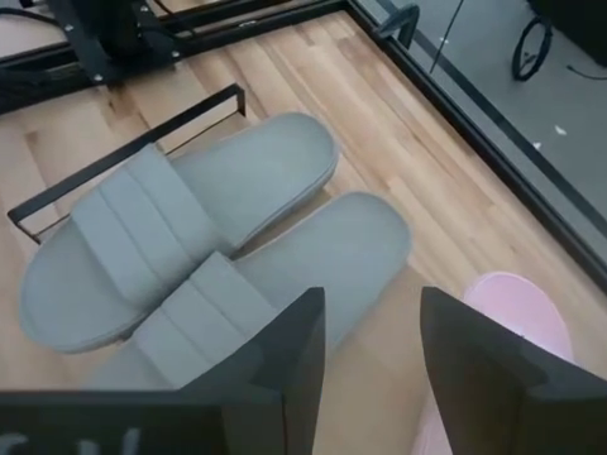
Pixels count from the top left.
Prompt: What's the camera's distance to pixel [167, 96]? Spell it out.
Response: Fifty-nine centimetres

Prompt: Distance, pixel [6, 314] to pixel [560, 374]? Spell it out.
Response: Fifty-two centimetres

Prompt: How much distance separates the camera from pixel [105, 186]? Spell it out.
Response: Twenty-nine centimetres

